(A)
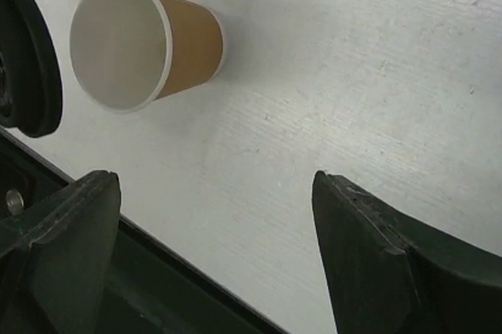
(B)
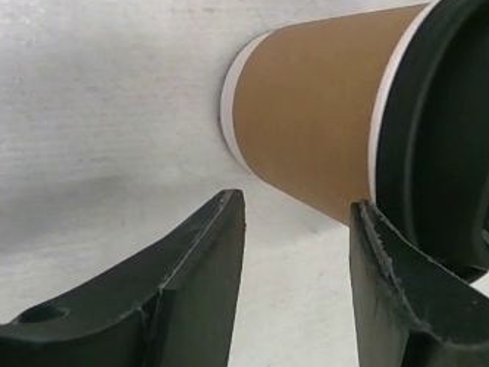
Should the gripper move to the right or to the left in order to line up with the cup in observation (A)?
Left
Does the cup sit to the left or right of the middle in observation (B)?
Right
